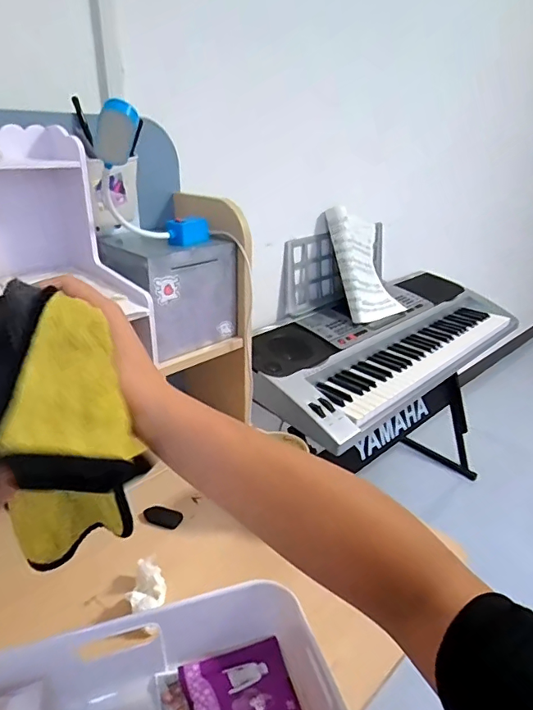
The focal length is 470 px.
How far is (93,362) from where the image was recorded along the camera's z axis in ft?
0.88

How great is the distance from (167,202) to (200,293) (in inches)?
8.01

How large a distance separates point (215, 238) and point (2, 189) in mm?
288

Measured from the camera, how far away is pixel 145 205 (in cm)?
74.4

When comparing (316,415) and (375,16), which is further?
(375,16)

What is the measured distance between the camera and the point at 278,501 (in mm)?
312

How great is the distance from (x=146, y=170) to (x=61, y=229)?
0.18 meters

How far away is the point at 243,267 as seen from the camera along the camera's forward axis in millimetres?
710

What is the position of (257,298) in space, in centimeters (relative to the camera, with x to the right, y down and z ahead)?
(-2.6, -15.5, 130.4)

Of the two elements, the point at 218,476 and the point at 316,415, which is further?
the point at 316,415

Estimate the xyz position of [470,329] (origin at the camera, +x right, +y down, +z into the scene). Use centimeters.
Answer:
(63.2, -7.8, 147.1)

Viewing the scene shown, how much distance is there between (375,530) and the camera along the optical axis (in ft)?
1.01

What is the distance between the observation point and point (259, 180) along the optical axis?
56.14 inches

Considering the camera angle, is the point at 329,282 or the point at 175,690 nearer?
the point at 175,690

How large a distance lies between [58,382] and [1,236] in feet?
1.42

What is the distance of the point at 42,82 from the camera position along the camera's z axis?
80.4 cm

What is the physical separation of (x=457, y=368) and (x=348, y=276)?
657 mm

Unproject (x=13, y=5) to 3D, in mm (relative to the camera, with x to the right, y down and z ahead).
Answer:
(-406, -562, 761)

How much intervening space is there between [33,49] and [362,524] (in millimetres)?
900

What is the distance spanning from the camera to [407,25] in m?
1.30

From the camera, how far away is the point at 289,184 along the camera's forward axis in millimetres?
1377

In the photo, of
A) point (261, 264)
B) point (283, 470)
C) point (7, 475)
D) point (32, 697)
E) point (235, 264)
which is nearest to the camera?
point (7, 475)

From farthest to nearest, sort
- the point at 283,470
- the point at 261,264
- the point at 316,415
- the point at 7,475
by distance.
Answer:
the point at 261,264
the point at 316,415
the point at 283,470
the point at 7,475
